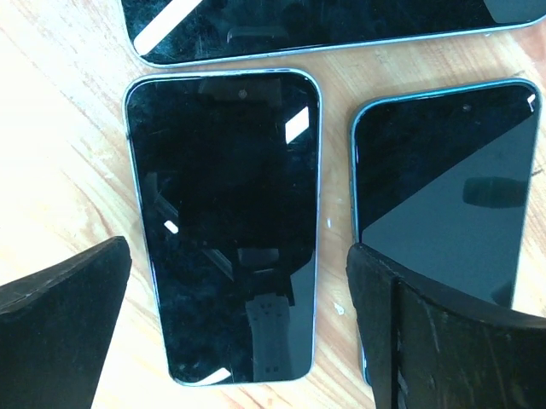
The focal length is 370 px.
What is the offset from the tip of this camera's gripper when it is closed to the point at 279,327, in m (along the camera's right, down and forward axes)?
(0.018, 0.040, 0.022)

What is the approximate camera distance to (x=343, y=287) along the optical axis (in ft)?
0.570

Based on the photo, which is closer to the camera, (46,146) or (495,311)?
(495,311)

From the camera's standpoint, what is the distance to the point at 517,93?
0.458 feet

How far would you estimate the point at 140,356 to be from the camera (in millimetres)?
177

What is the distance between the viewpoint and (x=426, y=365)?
0.271ft

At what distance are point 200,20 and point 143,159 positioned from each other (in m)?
0.053

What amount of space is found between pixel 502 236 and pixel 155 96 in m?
0.153

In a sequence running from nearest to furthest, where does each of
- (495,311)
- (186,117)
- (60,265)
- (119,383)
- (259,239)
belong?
(495,311) → (60,265) → (186,117) → (259,239) → (119,383)

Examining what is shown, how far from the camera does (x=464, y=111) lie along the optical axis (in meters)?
0.140

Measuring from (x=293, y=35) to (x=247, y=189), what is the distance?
5.8 cm

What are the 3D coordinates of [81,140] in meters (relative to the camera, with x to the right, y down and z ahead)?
(-0.074, -0.025, 0.137)

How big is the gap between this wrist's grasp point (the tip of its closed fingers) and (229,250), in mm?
6

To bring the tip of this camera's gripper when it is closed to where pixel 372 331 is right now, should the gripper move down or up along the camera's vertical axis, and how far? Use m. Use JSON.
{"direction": "down", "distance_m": 0.023}

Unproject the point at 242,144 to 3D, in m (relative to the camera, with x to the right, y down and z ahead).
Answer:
(-0.012, -0.023, 0.137)

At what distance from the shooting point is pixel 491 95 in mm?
138

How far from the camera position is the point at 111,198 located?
146 millimetres

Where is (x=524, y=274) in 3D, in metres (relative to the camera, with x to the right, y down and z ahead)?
(0.120, 0.034, 0.181)

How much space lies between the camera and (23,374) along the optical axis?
78 mm

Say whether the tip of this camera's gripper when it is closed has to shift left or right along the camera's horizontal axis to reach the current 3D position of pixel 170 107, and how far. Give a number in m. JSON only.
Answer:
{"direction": "left", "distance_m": 0.022}

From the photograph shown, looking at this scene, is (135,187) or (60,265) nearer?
(60,265)

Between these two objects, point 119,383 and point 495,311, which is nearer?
point 495,311

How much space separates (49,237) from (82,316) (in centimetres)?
6.1

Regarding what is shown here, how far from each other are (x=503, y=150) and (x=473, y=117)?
0.019 meters

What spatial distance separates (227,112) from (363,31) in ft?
0.178

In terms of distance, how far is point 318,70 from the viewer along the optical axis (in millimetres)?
137

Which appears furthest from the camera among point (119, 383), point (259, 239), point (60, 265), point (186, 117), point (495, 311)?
point (119, 383)
